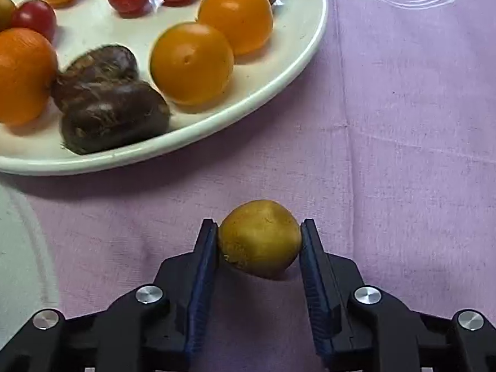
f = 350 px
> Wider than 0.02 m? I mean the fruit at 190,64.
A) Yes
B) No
A
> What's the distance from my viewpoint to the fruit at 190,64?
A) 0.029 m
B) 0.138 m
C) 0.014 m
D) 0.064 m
B
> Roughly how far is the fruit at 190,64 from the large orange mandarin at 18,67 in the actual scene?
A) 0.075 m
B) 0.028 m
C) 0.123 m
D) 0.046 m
A
